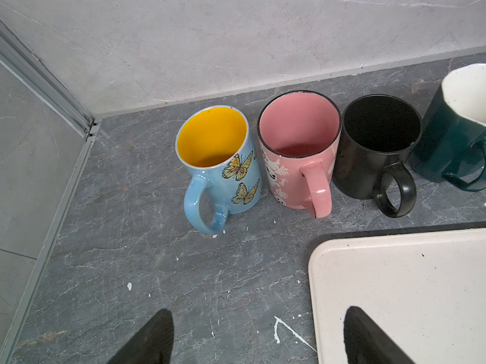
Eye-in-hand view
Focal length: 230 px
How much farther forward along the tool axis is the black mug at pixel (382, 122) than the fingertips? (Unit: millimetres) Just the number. 223
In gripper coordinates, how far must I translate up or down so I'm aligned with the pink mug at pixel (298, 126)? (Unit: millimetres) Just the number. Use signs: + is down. -30
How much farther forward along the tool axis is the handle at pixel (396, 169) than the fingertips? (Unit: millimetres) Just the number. 159
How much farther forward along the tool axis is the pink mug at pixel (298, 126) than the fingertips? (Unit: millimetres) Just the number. 224
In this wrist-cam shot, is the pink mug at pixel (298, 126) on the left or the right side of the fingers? right
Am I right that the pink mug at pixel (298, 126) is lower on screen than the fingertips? no
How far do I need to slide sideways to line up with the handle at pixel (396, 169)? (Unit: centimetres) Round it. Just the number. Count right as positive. 14
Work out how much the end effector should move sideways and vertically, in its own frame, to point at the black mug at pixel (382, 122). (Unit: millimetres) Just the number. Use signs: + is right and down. (155, -35)
